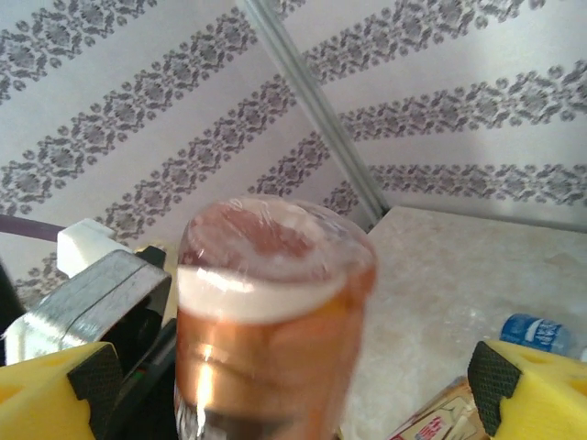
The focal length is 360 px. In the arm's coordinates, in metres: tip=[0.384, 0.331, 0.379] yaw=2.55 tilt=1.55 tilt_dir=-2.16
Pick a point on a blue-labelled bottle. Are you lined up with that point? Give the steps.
Blue-labelled bottle: pixel (541, 331)
Where the gripper would land, going straight down: (296, 360)
Gap right in the picture ≈ 0.112 m
Gap up in the picture ≈ 0.206 m
Picture right, in the arm's axes = (cos(yaw), sin(yaw)) = (cos(2.55), sin(2.55)) = (-0.830, 0.558)
Picture up, in the arm's axes = (-sin(yaw), cos(yaw)) = (-0.558, -0.830)
Move = gap right · picture right + gap up · picture up = 0.112 · (-0.830, 0.558) + 0.206 · (-0.558, -0.830) = (-0.208, -0.108) m
Goal = tip + move = (0.384, 0.331) + (-0.208, -0.108) = (0.176, 0.223) m
Distance to move = √((-0.208)² + (-0.108)²) = 0.234 m
Lined up (within 0.02 m)? 0.234 ≥ 0.02, so no
